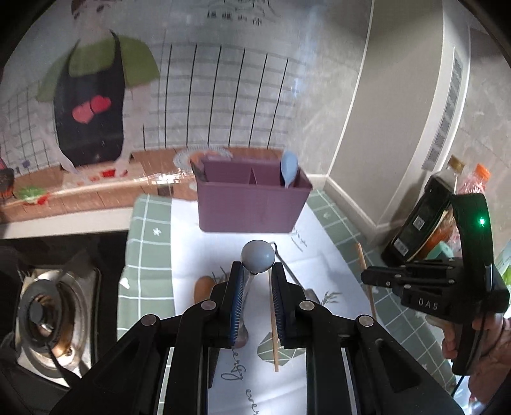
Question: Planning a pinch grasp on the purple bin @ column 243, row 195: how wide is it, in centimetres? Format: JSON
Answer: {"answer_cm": 17.7}

